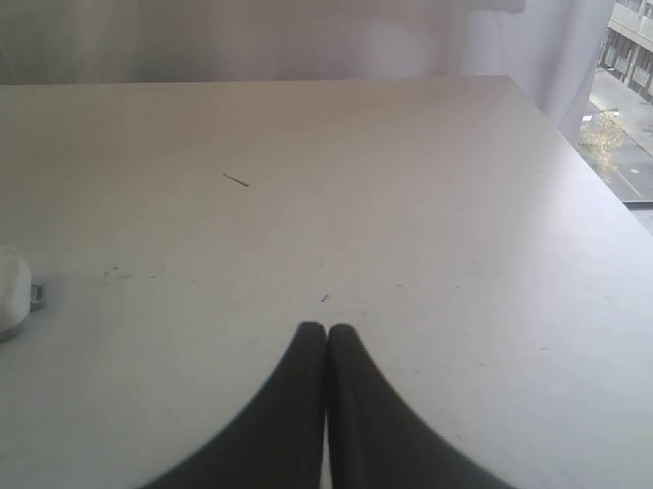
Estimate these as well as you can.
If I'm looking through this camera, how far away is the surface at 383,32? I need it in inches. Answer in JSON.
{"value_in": 25.3}
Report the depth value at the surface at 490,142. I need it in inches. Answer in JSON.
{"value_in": 19.7}
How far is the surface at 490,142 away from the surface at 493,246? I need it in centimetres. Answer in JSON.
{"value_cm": 16.6}
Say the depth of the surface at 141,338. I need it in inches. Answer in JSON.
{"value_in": 12.3}
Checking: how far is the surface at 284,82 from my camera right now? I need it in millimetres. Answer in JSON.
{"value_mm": 649}
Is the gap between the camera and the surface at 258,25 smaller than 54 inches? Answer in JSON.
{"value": true}
